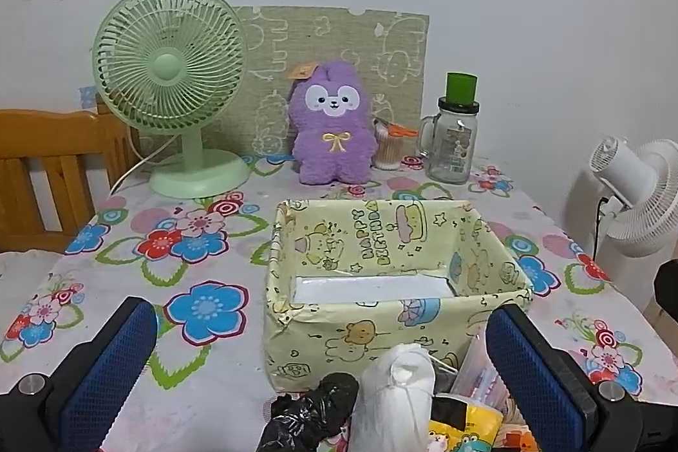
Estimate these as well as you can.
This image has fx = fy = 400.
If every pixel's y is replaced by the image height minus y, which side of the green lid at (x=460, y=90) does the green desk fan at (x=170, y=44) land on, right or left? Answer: left
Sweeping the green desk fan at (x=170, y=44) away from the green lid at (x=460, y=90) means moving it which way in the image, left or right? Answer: left
